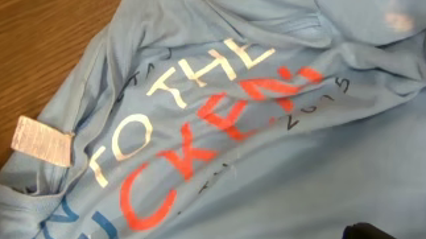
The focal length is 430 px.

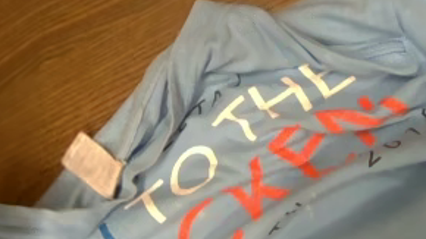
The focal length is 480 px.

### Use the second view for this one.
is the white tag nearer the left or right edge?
Left

